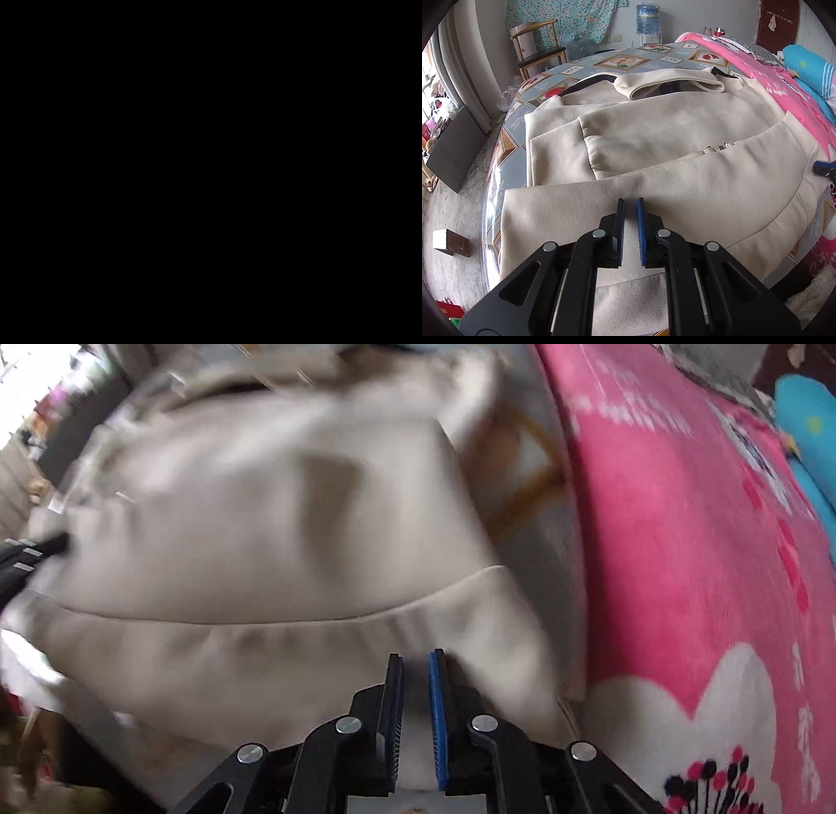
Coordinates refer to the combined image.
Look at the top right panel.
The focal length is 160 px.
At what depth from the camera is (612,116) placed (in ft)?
0.65

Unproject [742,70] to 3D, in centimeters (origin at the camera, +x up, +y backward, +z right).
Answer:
(31.6, -36.5, 37.9)

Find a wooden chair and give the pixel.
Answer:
(538, 52)

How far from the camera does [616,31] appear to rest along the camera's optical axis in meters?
1.38

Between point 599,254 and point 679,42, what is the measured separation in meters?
0.78

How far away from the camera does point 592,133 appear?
0.599ft

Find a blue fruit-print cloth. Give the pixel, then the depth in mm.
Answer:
[624,62], 390 mm

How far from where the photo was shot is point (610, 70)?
1.153ft

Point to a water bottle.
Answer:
[648,19]

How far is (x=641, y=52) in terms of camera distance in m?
0.45

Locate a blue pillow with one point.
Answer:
[810,67]

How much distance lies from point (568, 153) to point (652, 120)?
0.11m

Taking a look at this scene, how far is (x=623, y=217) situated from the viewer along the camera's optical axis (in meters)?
0.10

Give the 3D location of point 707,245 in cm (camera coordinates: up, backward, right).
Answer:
(-4.2, -6.8, 4.0)

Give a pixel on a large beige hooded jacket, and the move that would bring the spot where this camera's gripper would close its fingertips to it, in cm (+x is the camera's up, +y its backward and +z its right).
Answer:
(655,135), offset (7.0, -5.7, 3.0)

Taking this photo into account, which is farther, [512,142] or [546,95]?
[546,95]

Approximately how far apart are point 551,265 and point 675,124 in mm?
198

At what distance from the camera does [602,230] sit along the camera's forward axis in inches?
3.28

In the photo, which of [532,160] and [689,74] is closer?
[532,160]

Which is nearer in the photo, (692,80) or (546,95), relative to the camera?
(692,80)

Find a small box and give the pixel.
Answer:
(450,241)

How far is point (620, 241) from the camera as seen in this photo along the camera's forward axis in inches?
3.16

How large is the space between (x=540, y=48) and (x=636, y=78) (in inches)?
72.78
